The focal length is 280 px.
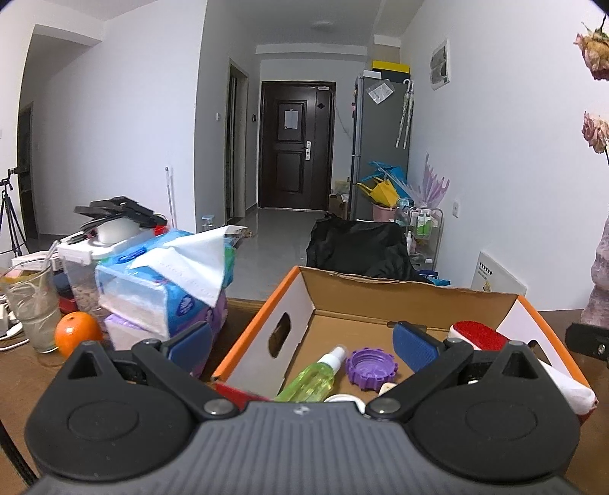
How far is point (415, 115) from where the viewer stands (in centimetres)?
235.6

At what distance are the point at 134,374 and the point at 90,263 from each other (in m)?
0.27

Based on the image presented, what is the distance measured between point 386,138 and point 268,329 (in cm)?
274.6

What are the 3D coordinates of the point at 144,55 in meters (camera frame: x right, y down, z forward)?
(-1.549, -1.935, 1.955)

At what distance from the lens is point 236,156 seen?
11.978 ft

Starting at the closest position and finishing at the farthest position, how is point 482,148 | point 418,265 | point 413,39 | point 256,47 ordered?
point 482,148
point 418,265
point 413,39
point 256,47

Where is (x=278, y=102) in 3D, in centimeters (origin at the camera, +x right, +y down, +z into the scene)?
(-39.8, -241.7, 409.8)

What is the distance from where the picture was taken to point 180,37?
6.240ft

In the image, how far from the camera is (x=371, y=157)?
2662 mm

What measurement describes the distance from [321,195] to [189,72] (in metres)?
2.94

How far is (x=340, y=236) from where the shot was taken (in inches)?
54.73

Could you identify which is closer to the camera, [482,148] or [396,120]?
[482,148]

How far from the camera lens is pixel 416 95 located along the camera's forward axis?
2260 mm

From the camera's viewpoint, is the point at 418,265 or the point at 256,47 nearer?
the point at 418,265

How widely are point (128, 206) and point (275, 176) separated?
441.3 centimetres

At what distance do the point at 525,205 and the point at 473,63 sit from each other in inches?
36.57

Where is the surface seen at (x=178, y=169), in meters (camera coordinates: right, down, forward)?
(-1.138, -0.771, 2.360)

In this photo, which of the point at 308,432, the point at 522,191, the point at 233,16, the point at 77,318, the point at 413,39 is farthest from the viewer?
the point at 233,16

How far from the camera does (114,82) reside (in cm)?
204.5

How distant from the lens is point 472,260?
1.33m

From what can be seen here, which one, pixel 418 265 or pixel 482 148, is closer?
pixel 482 148

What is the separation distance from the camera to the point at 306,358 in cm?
31.2

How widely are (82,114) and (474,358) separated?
3.62 meters
